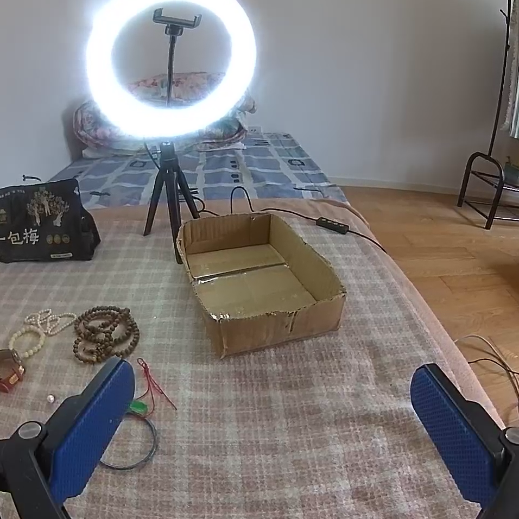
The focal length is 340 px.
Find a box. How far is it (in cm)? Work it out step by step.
Pixel: (265, 289)
Opposite edges: (195, 292), (325, 259)
Size in pixels = √((325 − 195)² + (292 − 259)²) = 134 px
Physical size ≈ 19.1 cm
Distance from the camera = focal length × physical size / size in pixels = 340 × 19.1 / 134 = 48.5 cm
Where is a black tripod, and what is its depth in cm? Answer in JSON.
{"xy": [169, 179], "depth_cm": 54.0}
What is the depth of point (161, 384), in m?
0.339
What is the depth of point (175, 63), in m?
1.460
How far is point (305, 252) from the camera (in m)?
0.492
